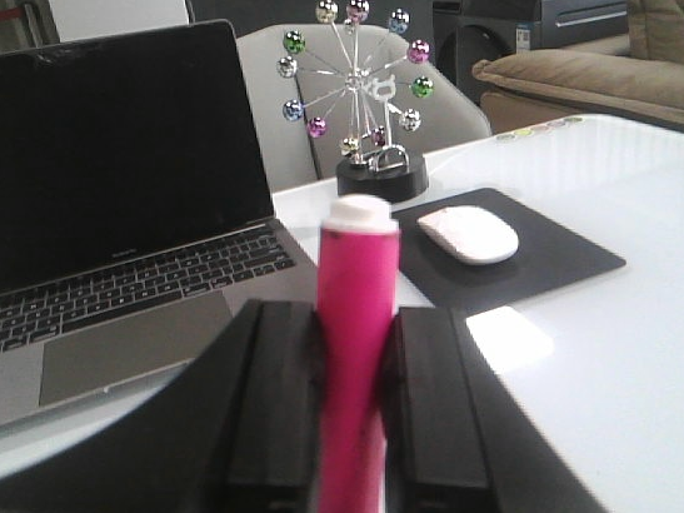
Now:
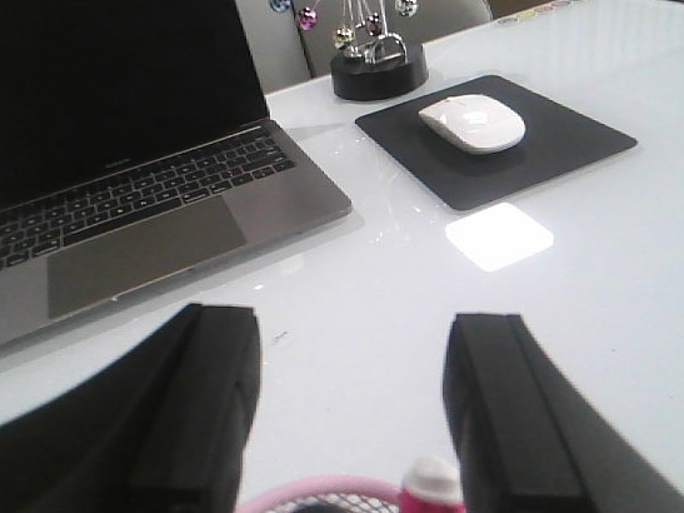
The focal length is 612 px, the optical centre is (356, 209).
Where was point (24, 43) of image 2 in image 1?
[50, 136]
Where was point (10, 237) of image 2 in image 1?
[11, 320]
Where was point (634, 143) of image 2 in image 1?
[623, 263]
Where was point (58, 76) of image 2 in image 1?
[77, 169]
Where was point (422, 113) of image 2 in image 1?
[420, 221]
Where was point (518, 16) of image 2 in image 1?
[515, 134]
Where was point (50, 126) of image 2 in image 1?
[64, 215]
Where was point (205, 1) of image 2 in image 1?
[223, 107]
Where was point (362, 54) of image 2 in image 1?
[366, 161]
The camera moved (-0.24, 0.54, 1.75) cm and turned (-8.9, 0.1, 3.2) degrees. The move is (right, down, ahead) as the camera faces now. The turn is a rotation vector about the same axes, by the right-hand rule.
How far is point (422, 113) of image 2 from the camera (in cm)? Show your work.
Match in image 1: (420, 221)
Lens distortion: small
Without the rotation = (420, 221) rotated by (8.9, -0.1, -3.2) degrees = (417, 122)
Disparity in y = 122 - 113 = 9 px, too small to triangulate
Depth ~ 55.2 cm
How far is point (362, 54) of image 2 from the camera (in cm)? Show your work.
Match in image 1: (366, 161)
Lens distortion: small
Without the rotation = (366, 161) rotated by (8.9, -0.1, -3.2) degrees = (360, 63)
Disparity in y = 63 - 54 = 9 px, too small to triangulate
Depth ~ 66.0 cm
